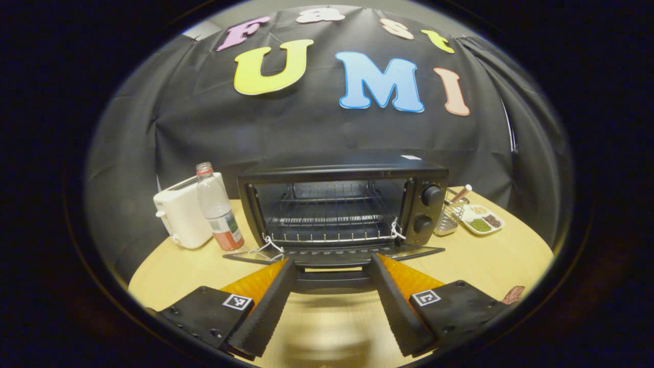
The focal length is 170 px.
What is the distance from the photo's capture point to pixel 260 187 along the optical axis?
0.27m

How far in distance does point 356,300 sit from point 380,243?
13.8cm

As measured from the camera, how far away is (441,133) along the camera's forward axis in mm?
531

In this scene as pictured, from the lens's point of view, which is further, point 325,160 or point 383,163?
point 325,160

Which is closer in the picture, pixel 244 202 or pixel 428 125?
pixel 244 202

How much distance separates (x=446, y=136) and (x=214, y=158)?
0.98 metres

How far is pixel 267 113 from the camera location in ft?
1.65

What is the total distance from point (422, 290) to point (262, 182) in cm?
23.6

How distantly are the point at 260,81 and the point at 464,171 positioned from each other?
1.00 meters

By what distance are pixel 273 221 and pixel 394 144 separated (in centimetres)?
50.2

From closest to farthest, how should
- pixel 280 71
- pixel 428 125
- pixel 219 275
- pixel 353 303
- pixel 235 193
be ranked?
pixel 353 303, pixel 219 275, pixel 280 71, pixel 428 125, pixel 235 193

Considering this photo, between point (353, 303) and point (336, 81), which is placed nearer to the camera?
point (353, 303)

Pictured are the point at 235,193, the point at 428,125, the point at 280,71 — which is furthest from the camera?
the point at 235,193

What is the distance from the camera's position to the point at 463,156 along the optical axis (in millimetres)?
563

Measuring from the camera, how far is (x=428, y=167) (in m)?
0.21

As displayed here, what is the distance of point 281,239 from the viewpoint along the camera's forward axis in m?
0.31

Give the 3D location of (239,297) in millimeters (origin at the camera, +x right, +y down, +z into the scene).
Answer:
(-51, 72, 63)

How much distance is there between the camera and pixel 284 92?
475mm

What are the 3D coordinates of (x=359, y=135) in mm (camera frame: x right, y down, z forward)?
(113, -211, 544)

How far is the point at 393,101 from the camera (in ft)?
1.63

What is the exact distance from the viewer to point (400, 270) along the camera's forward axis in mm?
105

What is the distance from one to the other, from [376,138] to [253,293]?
0.59 metres

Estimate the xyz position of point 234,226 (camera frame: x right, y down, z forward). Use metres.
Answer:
(-0.188, 0.089, 0.284)
